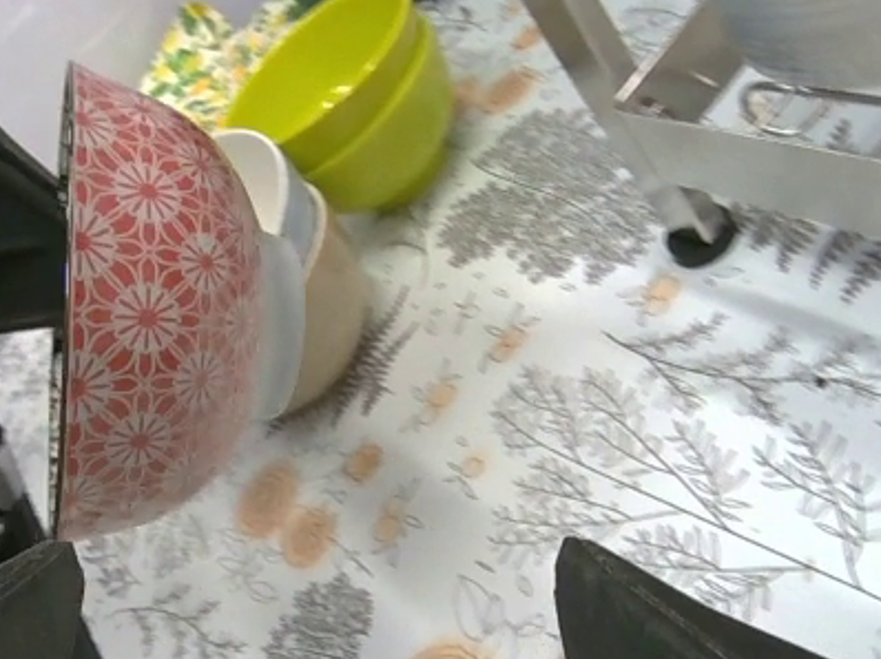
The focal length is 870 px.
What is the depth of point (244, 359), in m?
0.189
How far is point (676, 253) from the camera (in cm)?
30.4
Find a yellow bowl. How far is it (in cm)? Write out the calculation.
Pixel: (390, 164)
Edge pixels: (345, 208), (449, 71)
Size in the image = sqrt((449 - 345)**2 + (208 - 71)**2) = 172 px
Physical size ~ 8.0 cm
Distance = focal length * physical size / size in the image = 870 * 8.0 / 172 = 40.5 cm
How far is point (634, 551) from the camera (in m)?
0.265
